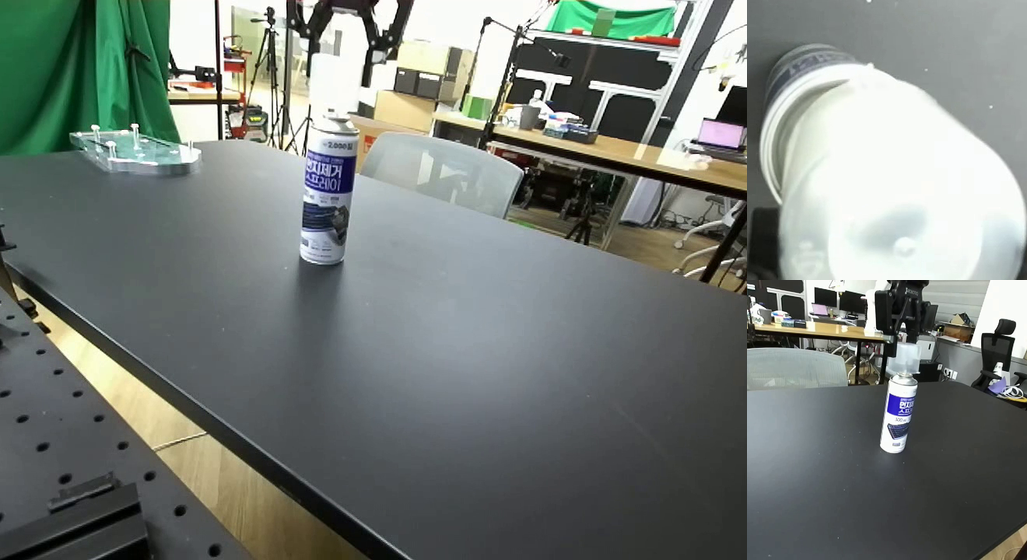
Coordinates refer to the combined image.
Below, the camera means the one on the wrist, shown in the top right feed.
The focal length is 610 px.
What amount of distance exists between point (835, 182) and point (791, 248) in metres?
0.019

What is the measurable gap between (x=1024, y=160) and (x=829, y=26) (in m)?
0.153

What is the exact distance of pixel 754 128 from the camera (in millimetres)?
374

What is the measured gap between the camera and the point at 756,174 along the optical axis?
38.1cm

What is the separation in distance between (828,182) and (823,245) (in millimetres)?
15

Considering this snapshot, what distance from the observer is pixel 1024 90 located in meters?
0.402

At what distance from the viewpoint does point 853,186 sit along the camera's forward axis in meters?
0.134

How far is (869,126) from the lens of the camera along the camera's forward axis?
0.140 metres

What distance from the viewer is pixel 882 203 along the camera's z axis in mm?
136

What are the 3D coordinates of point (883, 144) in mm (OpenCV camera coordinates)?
(-1, 1, 135)

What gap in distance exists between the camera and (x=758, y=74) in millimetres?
368

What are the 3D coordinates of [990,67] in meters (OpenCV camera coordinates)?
(0.062, -0.044, 0.395)

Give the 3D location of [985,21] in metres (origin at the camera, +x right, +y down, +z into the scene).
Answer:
(0.058, -0.071, 0.388)

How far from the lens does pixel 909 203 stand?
0.137 meters

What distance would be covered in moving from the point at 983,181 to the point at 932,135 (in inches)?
0.60

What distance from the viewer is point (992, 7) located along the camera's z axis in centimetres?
38.7

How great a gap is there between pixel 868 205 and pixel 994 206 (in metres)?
0.029
